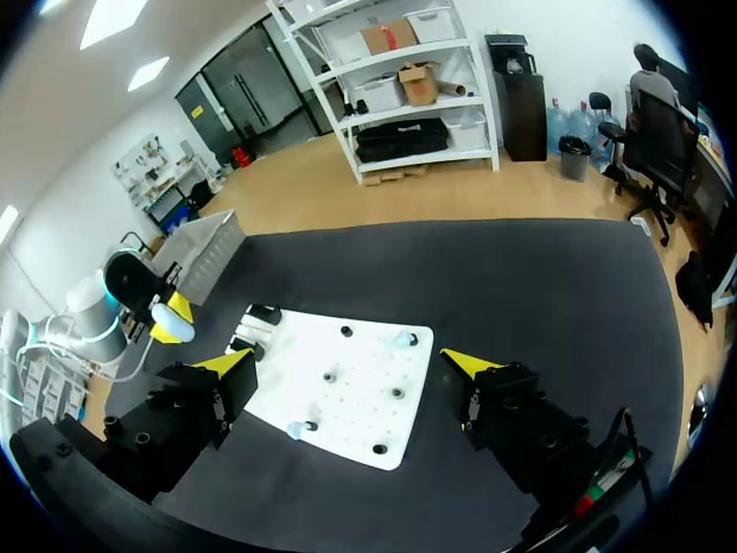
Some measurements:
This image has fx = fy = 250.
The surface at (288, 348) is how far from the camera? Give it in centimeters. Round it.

Roughly 32 centimeters from the viewpoint.

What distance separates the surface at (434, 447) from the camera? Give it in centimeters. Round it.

19 centimeters from the camera.

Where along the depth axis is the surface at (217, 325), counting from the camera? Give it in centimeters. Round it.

It's about 40 centimeters away.

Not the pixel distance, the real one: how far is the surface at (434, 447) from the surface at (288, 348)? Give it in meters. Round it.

I get 0.22 meters.

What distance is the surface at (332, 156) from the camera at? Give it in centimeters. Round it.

272 centimeters, roughly.

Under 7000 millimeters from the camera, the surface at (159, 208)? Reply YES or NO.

YES

